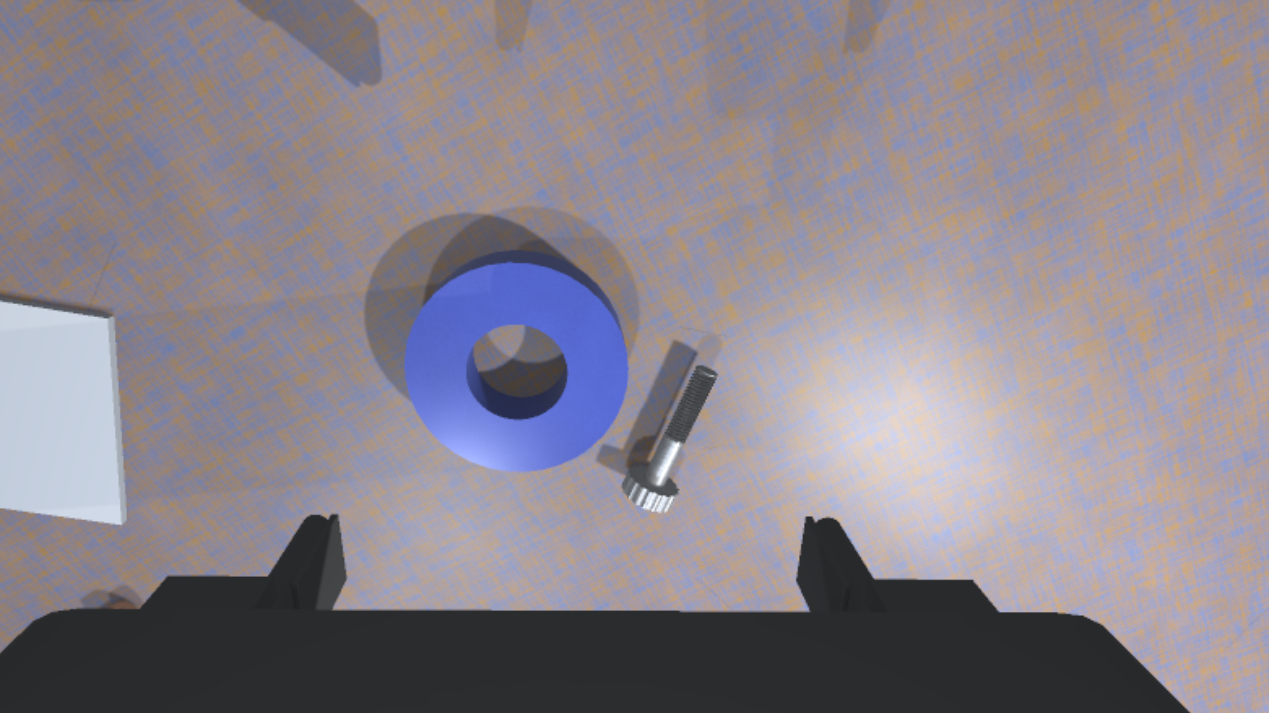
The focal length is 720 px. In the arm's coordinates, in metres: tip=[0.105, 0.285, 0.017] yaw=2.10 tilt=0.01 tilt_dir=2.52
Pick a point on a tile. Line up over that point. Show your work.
Tile: at (5, 403)
Going straight down, the gripper lands at: (571, 356)
Error right in the picture ≈ -0.193 m
Error up in the picture ≈ -0.024 m
Picture right, in the arm's axes = (cos(yaw), sin(yaw)) = (cos(2.10), sin(2.10)) = (-0.505, 0.863)
Picture up, in the arm's axes = (-sin(yaw), cos(yaw)) = (-0.863, -0.505)
Move = error right * picture right + error up * picture up = -0.193 * (-0.505, 0.863) + (-0.024) * (-0.863, -0.505) = (0.118, -0.154) m
Goal = tip + move = (0.105, 0.285) + (0.118, -0.154) = (0.223, 0.131) m
Length of the move = sqrt(0.118^2 + (-0.154)^2) = 0.194 m
Already lined up (within 0.02 m)? 0.194 >= 0.02, so no
